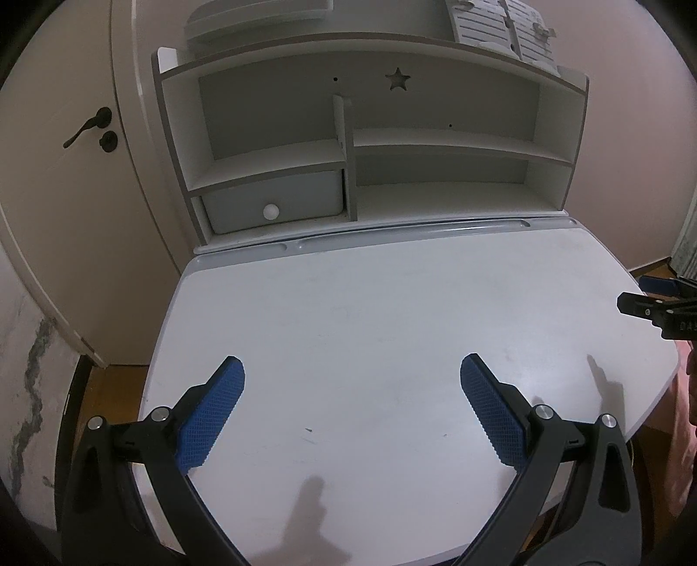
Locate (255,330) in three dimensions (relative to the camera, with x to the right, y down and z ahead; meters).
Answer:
(-0.101, 0.051, 0.271)

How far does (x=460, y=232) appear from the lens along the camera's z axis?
0.396 metres

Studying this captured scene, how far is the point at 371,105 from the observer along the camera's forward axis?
0.412 metres

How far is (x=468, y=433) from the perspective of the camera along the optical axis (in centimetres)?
18.0

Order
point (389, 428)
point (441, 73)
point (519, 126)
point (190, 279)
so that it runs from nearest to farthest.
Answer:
point (389, 428) → point (190, 279) → point (441, 73) → point (519, 126)

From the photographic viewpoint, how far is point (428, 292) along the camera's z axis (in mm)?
301

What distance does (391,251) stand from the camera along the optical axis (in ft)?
1.181

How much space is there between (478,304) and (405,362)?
11.6 centimetres

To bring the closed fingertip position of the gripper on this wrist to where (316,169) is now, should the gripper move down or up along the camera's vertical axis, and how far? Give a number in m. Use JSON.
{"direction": "up", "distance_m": 0.195}

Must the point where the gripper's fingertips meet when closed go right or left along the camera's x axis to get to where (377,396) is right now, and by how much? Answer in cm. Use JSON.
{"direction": "right", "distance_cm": 2.5}

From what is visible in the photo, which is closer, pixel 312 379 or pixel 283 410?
pixel 283 410

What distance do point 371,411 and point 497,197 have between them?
0.498 meters

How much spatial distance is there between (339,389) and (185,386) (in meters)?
0.157

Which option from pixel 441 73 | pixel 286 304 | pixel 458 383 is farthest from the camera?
pixel 441 73

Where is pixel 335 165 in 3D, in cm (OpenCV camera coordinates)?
(-2.0, -16.5, 35.1)

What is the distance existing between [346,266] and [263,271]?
111 mm

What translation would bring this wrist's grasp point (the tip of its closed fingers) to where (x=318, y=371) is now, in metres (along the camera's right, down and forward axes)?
(-0.028, 0.046, 0.105)

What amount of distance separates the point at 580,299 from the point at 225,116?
648mm

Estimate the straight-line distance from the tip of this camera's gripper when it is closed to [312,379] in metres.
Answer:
0.116

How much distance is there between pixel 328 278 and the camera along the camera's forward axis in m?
0.326

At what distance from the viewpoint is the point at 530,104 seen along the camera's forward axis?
40.9cm

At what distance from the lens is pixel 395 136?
0.382 m

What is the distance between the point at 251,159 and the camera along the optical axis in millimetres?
398

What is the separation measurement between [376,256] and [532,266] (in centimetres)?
23.4

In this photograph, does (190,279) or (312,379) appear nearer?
(312,379)

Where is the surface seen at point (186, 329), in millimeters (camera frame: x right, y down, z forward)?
(-194, 56, 273)

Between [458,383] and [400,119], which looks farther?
[400,119]
